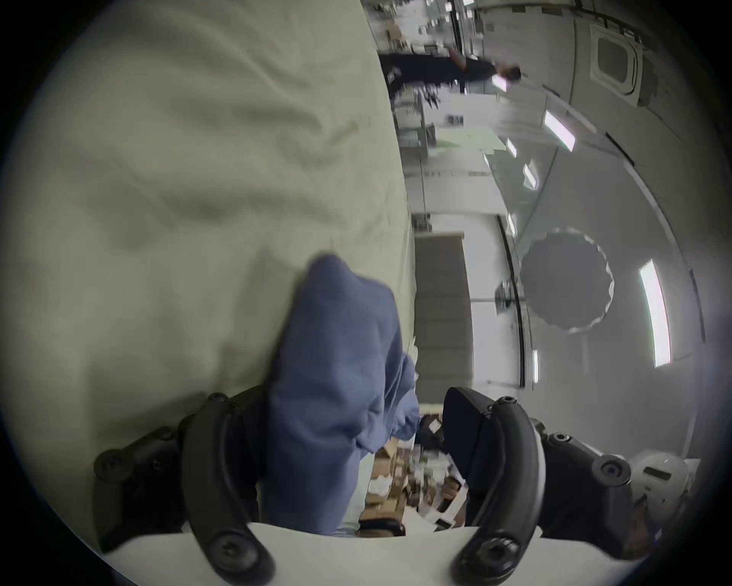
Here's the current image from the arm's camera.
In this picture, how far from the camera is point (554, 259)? 1266 millimetres.
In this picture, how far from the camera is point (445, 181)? 3070 millimetres.
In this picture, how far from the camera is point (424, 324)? 1217 millimetres.
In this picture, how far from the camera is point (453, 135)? 3152 millimetres.
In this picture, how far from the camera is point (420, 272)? 1361 millimetres.
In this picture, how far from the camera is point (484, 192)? 2803 millimetres.
